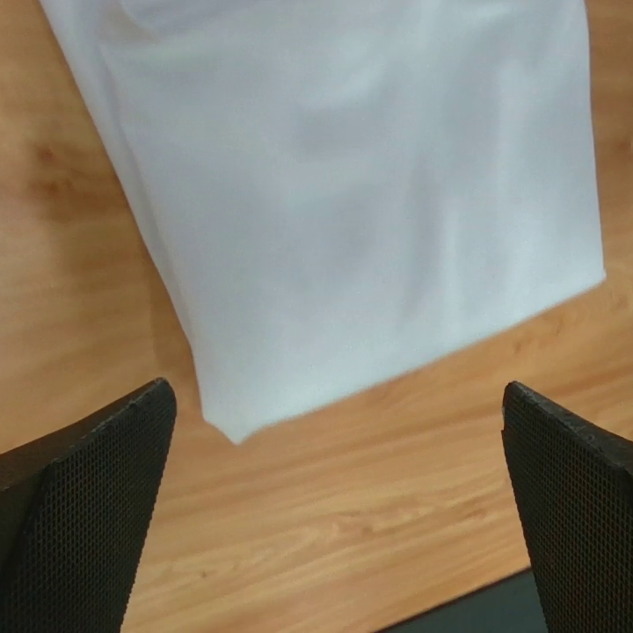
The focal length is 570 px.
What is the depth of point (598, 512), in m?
0.09
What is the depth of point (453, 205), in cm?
24.2
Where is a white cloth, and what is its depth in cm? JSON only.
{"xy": [349, 137], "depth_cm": 22.5}
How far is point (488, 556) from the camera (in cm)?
35.3
